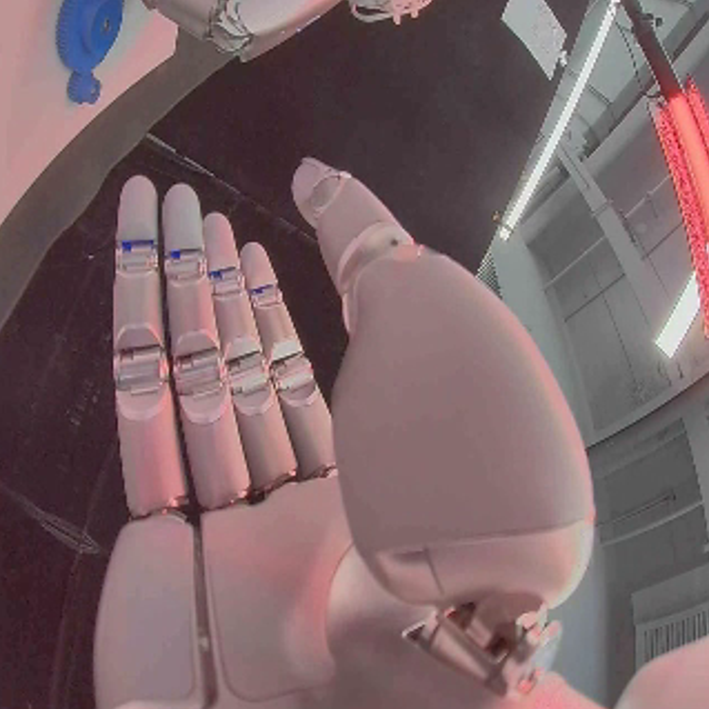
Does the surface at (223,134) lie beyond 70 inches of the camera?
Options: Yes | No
No
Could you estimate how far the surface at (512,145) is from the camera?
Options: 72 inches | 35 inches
35 inches
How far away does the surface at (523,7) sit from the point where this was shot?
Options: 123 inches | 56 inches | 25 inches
25 inches
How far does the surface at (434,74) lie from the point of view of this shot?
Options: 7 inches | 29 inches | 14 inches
29 inches
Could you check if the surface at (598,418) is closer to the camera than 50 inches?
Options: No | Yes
No
